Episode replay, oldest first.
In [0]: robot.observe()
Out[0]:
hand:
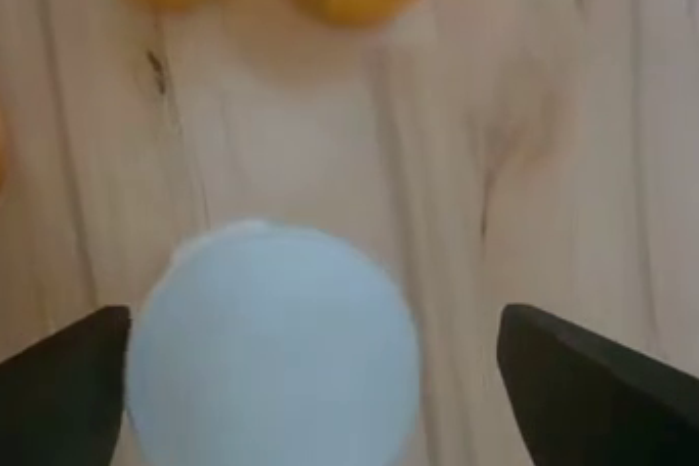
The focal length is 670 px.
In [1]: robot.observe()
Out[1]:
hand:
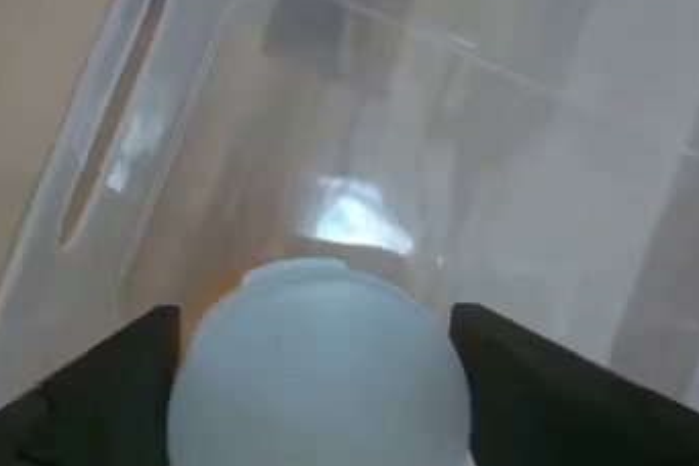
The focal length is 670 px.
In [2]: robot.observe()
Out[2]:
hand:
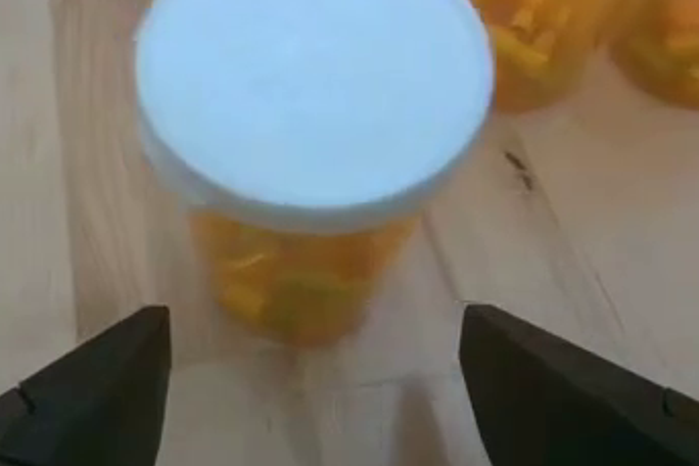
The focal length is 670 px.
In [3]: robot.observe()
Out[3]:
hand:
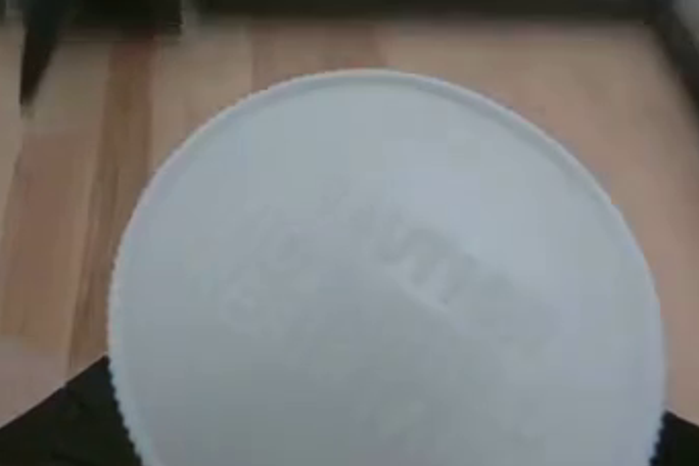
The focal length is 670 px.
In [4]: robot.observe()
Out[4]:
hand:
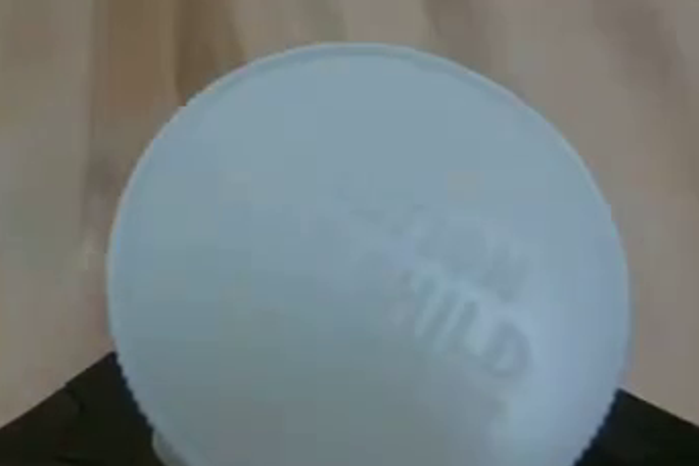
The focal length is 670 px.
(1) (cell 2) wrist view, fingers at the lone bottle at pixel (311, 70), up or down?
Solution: Up
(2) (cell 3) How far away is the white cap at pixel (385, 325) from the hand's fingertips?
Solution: 5.0 cm
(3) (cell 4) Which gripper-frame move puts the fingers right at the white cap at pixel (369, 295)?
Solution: Right 0.0 cm, up 2.7 cm, back 4.1 cm
